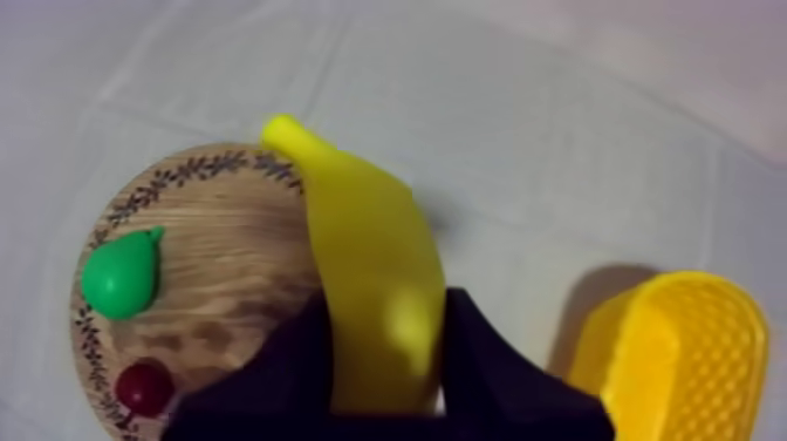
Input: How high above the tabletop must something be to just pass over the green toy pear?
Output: 5.5 cm.
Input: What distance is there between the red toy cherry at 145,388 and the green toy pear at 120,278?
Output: 9.0 cm.
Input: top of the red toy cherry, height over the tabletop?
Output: 4.1 cm.
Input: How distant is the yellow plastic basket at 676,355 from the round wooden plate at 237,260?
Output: 42.8 cm.
